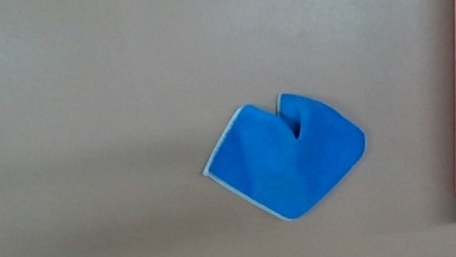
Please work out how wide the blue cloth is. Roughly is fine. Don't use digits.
seventeen centimetres
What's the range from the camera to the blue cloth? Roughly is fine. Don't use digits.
sixty-three centimetres
